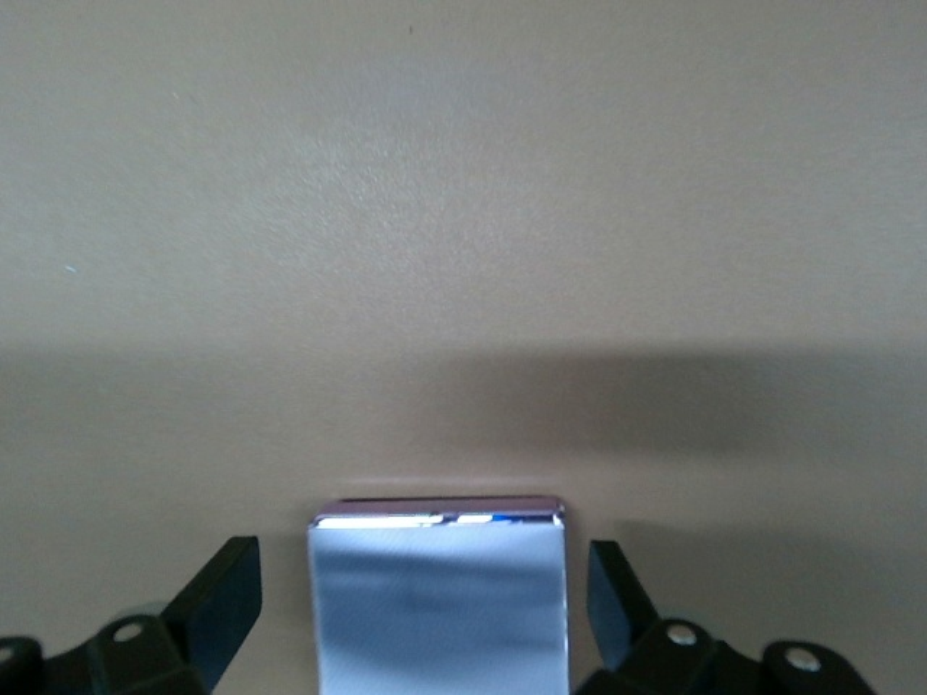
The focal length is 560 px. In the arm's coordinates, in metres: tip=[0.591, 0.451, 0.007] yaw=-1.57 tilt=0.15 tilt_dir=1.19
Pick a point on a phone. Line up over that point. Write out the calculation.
Phone: at (438, 600)
Spot straight below the gripper: (430, 553)
Error right in the picture: about 0.003 m
Error up in the picture: about -0.012 m
Picture right, in the arm's axes = (cos(yaw), sin(yaw)) = (cos(-1.57), sin(-1.57)) = (0.001, -1.000)
Picture up, in the arm's axes = (-sin(yaw), cos(yaw)) = (1.000, 0.001)
Move = error right * picture right + error up * picture up = 0.003 * (0.001, -1.000) + (-0.012) * (1.000, 0.001) = (-0.012, -0.003) m
Target = tip + move = (0.591, 0.451) + (-0.012, -0.003) = (0.579, 0.448) m
Distance to move = sqrt((-0.012)^2 + (-0.003)^2) = 0.012 m
Already lined up (within 0.02 m)? 0.012 < 0.02, so yes
